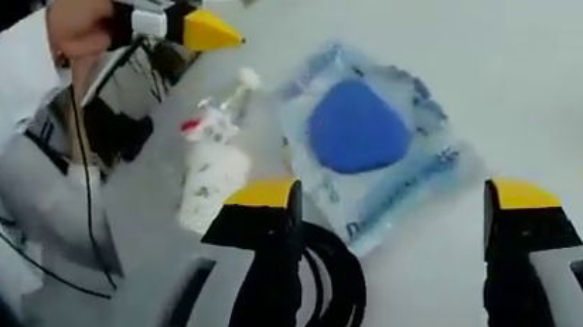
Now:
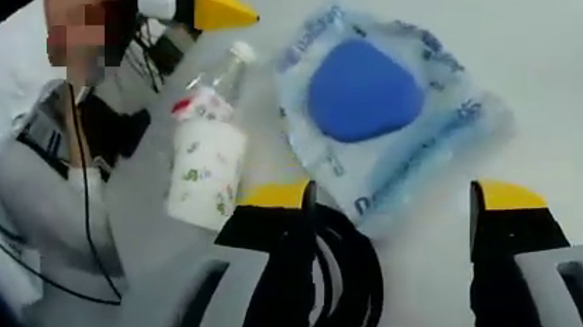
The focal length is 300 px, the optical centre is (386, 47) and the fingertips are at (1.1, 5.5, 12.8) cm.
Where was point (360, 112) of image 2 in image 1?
[354, 147]
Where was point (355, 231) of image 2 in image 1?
[346, 249]
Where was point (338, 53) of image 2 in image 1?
[338, 90]
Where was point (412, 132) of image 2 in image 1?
[398, 170]
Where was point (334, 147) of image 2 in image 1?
[331, 177]
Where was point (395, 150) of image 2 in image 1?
[383, 185]
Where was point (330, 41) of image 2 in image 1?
[331, 79]
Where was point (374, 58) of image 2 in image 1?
[369, 99]
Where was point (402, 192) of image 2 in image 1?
[387, 221]
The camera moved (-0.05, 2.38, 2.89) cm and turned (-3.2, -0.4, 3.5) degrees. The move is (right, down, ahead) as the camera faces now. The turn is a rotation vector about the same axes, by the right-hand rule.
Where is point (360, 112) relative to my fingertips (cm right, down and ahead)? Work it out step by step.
Same point in image 1: (354, 147)
Lens distortion: too large to triangulate
Estimated depth ≈ 19.8 cm
Right of the camera = (x - centre x) · depth / focal length = (360 - 386) · 19.8 / 300 = -1.7 cm
Down from the camera = (y - centre y) · depth / focal length = (112 - 47) · 19.8 / 300 = 4.3 cm
From the fingertips = (right, down, depth) - fingertips = (-1.7, 4.3, 19.8) - (1.1, 5.5, 12.8) = (-2.8, -1.2, 7.0) cm
Would closing now pinch that exact spot? no
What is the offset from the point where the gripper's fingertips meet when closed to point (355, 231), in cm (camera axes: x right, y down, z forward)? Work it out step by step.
Same point in image 1: (346, 249)
Lens distortion: too large to triangulate
Estimated depth ≈ 14.4 cm
Right of the camera ≈ -1.7 cm
Down from the camera ≈ 10.3 cm
From the fingertips = (right, down, depth) - fingertips = (-1.7, 10.3, 14.4) - (1.1, 5.5, 12.8) = (-2.8, 4.8, 1.6) cm
Would closing now pinch that exact spot? no
